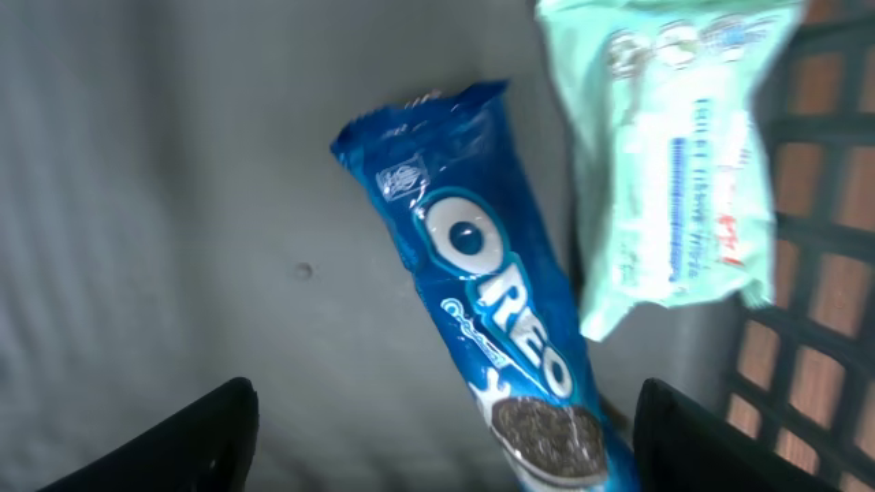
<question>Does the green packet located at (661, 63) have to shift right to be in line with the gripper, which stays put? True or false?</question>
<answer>false</answer>
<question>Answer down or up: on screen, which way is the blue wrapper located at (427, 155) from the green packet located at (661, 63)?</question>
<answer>down</answer>
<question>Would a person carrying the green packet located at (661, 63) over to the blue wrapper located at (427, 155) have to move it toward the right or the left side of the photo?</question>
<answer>left</answer>
